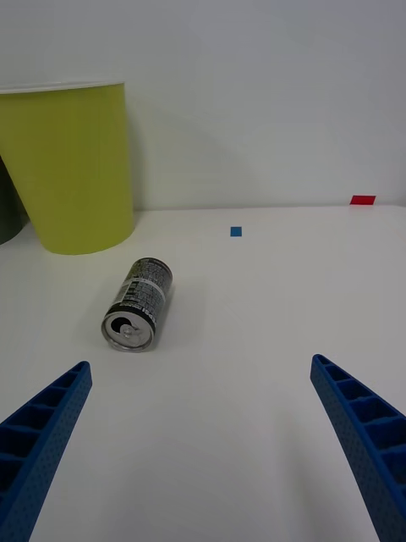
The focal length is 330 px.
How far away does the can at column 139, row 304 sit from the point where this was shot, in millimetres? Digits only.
324
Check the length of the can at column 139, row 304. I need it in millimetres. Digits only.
113
